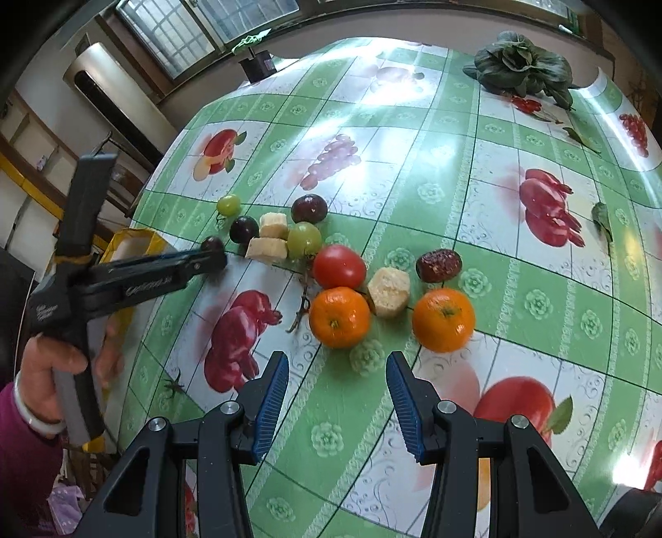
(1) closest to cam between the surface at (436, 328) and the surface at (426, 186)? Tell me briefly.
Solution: Going with the surface at (436, 328).
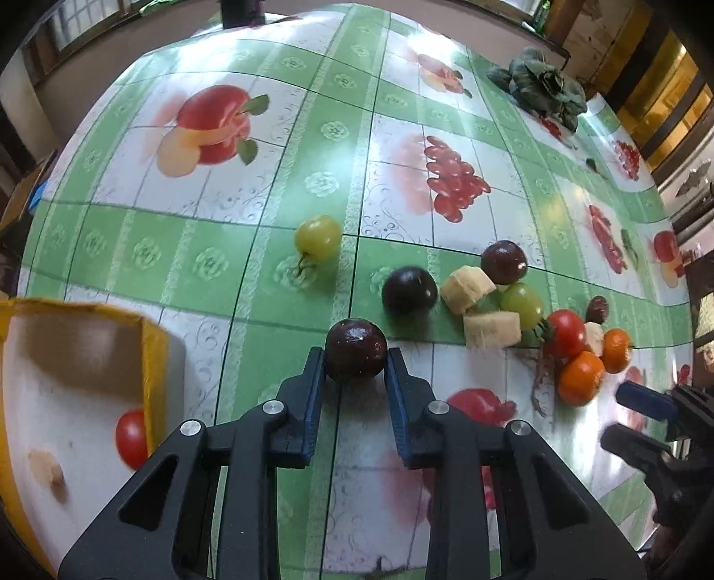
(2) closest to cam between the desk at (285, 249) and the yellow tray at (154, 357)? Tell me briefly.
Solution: Going with the yellow tray.
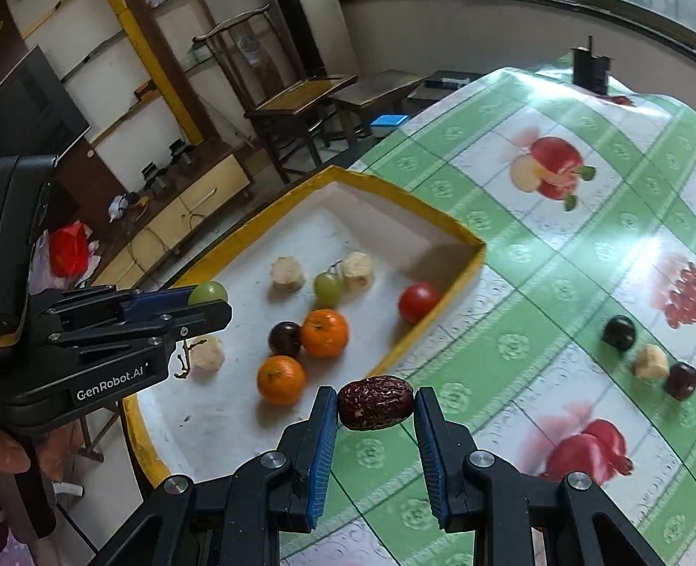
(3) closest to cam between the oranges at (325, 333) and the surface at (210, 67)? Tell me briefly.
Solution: Going with the oranges at (325, 333).
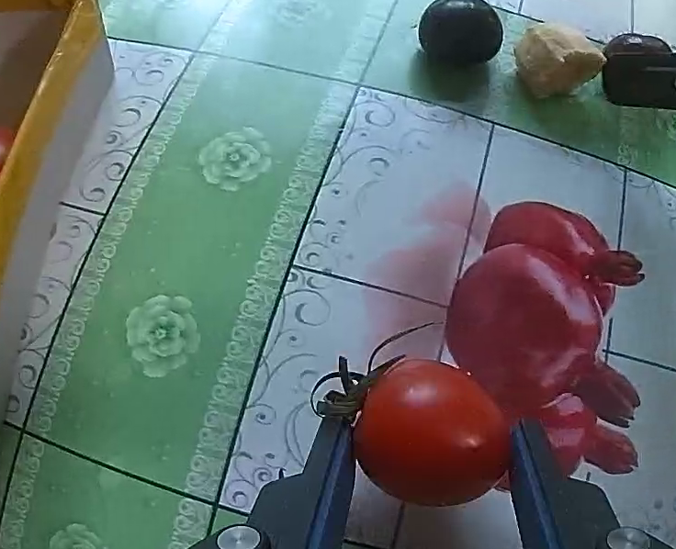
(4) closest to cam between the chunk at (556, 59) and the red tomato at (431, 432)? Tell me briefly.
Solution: Going with the red tomato.
